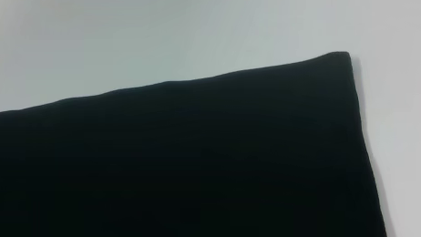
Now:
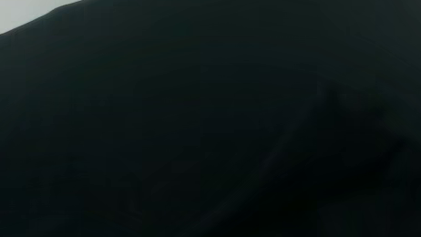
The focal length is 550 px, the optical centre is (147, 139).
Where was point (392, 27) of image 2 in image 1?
[315, 226]
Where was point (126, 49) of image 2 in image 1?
[1, 196]
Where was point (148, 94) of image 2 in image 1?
out of view
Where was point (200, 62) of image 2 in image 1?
[94, 229]
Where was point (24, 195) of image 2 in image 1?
out of view
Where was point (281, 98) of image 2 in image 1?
out of view
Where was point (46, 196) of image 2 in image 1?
out of view
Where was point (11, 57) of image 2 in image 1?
out of view
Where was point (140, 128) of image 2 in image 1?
out of view
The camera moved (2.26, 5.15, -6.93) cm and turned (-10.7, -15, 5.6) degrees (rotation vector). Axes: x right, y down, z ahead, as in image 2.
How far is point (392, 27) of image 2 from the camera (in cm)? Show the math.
In image 1: (315, 226)
Lens distortion: small
Without the rotation = (315, 226) rotated by (10.7, 15, -5.6) degrees = (492, 100)
Parallax in x = 492 - 392 = 100 px
Pixels from centre = 492 - 147 = 345 px
Depth = (focal length * move right - pixels from centre * move ahead) / parallax = (550 * 2.26 - 345 * (-6.93)) / 100 = (1243 - (-2390.85)) / 100 = 3633.85 / 100 = 36.3 cm
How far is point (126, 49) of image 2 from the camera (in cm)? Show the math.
In image 1: (1, 196)
Lens distortion: small
Without the rotation = (1, 196) rotated by (10.7, 15, -5.6) degrees = (150, 99)
Parallax in y = 99 - 49 = 50 px
Pixels from centre = 99 - 139 = -40 px
Depth = (focal length * move down - pixels from centre * move ahead) / parallax = (550 * 5.15 - (-40) * (-6.93)) / 50 = (2832.5 - 277.2) / 50 = 2555.3 / 50 = 51.1 cm
